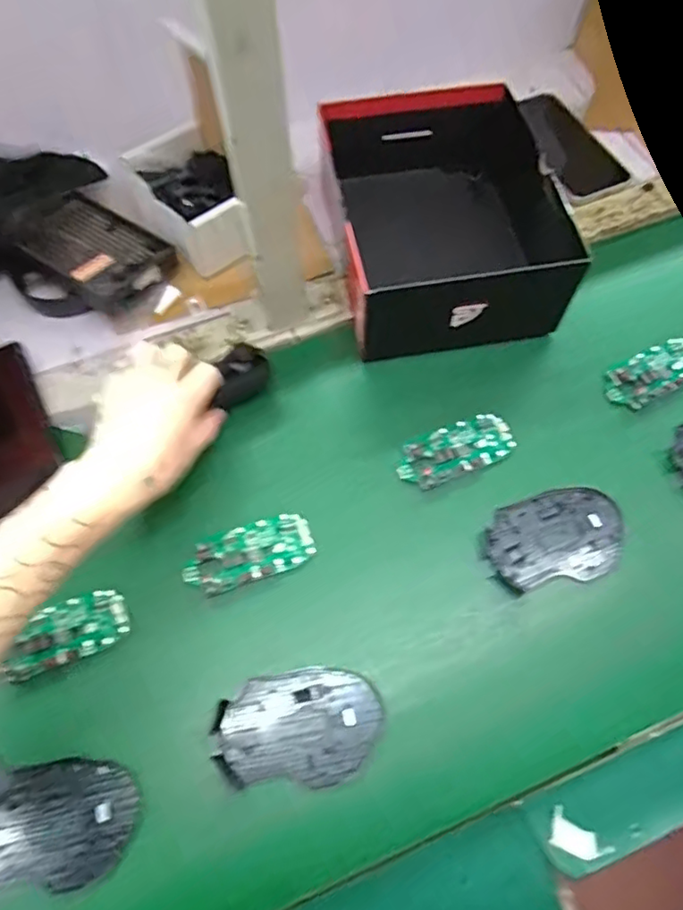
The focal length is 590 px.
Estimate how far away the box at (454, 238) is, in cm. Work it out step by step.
Opposite edges: (443, 88), (485, 345)
Actual span ≈ 24.7 cm
Apparent span = √((485 - 443)² + (345 - 88)²) = 260 px
Depth = focal length × actual span / apparent span = 590 × 24.7 / 260 = 56.0 cm
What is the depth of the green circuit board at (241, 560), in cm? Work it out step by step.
Opposite edges: (182, 577), (312, 534)
Actual span ≈ 10.8 cm
Apparent span = √((312 - 182)² + (577 - 534)²) = 137 px
Depth = focal length × actual span / apparent span = 590 × 10.8 / 137 = 46.5 cm
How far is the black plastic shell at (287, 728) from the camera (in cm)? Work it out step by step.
Opposite edges: (211, 727), (383, 727)
Actual span ≈ 12.1 cm
Apparent span = 383 - 211 = 172 px
Depth = focal length × actual span / apparent span = 590 × 12.1 / 172 = 41.5 cm
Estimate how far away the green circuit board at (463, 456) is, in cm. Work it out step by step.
Opposite edges: (396, 474), (510, 429)
Actual span ≈ 10.3 cm
Apparent span = √((510 - 396)² + (474 - 429)²) = 123 px
Depth = focal length × actual span / apparent span = 590 × 10.3 / 123 = 49.4 cm
